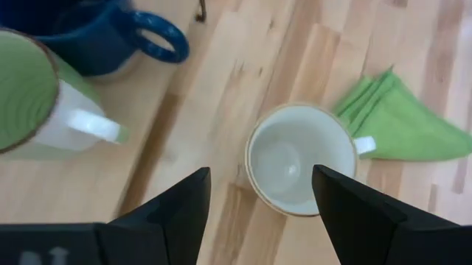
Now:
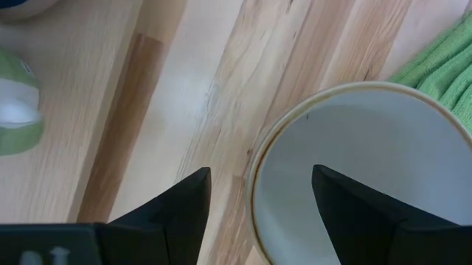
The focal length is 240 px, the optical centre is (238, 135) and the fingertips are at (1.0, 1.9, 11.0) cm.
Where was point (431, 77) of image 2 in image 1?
[346, 111]
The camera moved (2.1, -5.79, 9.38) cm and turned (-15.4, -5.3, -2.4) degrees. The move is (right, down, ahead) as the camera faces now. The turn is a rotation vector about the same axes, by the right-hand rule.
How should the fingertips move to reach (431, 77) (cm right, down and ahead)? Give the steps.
Match in image 1: (346, 111)
Lens distortion: small
Without the rotation = (346, 111) rotated by (15.4, 5.3, 2.4) degrees = (385, 45)
Disparity in x = 385 − 431 = -46 px
Pixels from centre = 385 − 238 = 147 px
Depth = (focal length × move right − pixels from centre × move ahead) ÷ disparity = (240 × 2.1 − 147 × 9.38) ÷ (-46) = (504 − 1378.86) ÷ (-46) = -874.86 ÷ (-46) = 19.0 cm
Right of the camera ≈ 15.6 cm
Down from the camera ≈ -4.6 cm
Offset = (right, down, depth) − fingertips = (15.6, -4.6, 19.0) − (1.0, 1.9, 11.0) = (14.6, -6.5, 8.0) cm
If I closed now, would that point be between the fingertips? no
